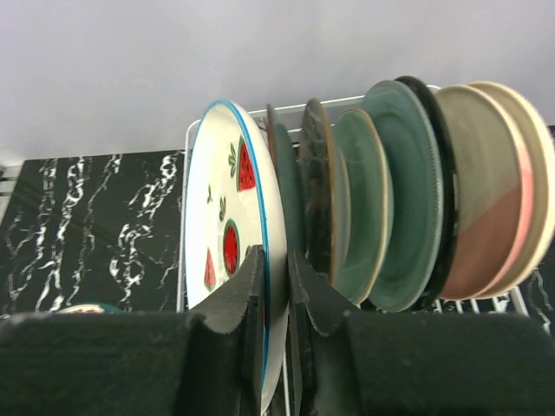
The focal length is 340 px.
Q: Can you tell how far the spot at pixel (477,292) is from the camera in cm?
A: Its depth is about 28.6 cm.
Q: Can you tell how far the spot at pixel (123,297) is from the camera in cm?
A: Its depth is about 45.7 cm.
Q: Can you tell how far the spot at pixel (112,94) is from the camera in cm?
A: Its depth is about 42.9 cm.
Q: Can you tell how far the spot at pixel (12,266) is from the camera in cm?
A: Its depth is about 50.0 cm.
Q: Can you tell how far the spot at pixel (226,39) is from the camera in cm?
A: Its depth is about 35.2 cm.
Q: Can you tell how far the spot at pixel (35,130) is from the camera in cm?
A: Its depth is about 50.4 cm.
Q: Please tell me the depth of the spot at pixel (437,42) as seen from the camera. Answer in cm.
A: Depth: 35.2 cm.
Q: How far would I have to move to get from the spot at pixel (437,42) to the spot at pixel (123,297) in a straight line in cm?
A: 48.9 cm
